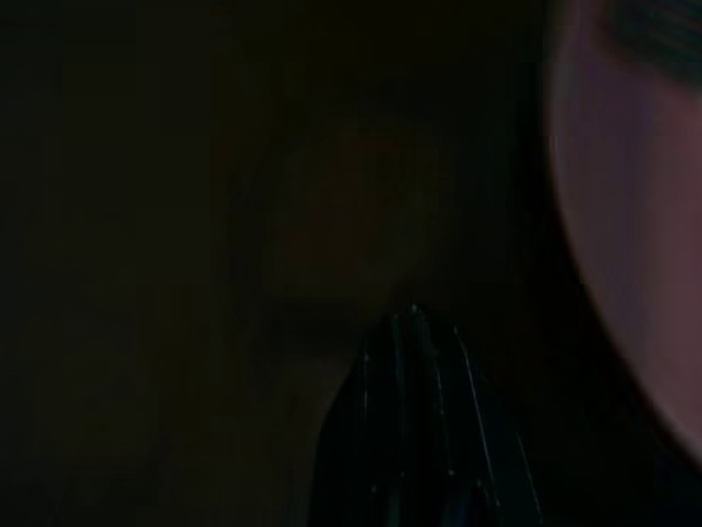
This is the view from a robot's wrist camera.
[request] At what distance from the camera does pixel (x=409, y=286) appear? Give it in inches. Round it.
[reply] 5 inches
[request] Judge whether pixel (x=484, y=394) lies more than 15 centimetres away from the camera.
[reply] no
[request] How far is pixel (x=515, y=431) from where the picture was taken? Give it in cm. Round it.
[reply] 7 centimetres
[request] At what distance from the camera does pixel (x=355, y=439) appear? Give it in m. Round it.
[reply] 0.07 metres
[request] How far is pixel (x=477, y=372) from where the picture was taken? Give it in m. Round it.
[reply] 0.08 metres
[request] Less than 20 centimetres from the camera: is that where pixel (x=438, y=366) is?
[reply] yes
